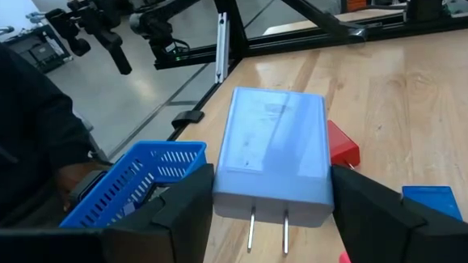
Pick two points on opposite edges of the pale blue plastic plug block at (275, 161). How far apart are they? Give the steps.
Real span ≈ 5.8 cm
Edges: (271, 222), (281, 90)
Apparent span = √((281 − 271)² + (222 − 90)²) = 132 px
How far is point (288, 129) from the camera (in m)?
0.11
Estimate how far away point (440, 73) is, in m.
0.35
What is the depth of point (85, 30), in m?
0.54
